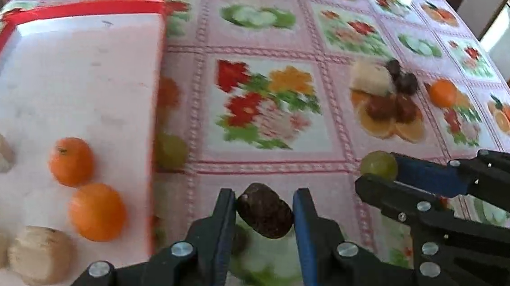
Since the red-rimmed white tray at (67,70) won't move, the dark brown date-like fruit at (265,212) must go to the left in the image to meet it.
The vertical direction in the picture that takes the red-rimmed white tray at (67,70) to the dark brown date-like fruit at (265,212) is down.
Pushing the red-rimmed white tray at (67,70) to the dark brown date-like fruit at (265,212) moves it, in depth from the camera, closer
